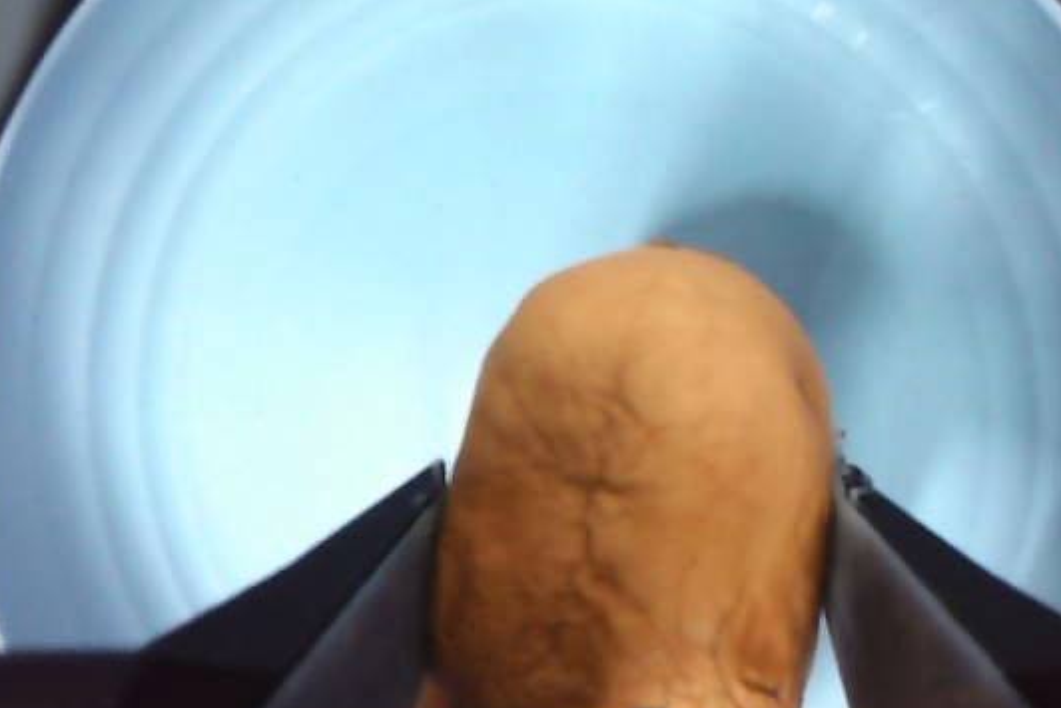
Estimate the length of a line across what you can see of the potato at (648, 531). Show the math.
Actual size: about 4.7 cm
Edges: (447, 505), (825, 554)
Size in pixels = sqrt((825 - 447)^2 + (554 - 505)^2) = 381 px
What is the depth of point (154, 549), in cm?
17.2
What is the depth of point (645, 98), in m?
0.155
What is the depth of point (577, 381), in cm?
10.6
